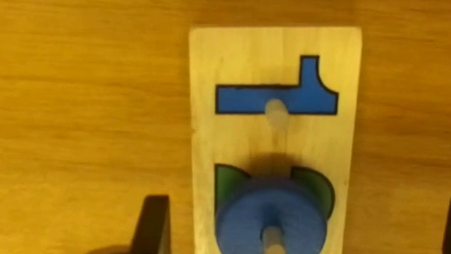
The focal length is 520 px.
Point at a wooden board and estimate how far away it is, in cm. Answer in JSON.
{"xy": [208, 144], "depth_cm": 18.0}
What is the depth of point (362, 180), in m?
0.188
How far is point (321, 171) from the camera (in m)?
0.182
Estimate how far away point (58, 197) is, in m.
0.194
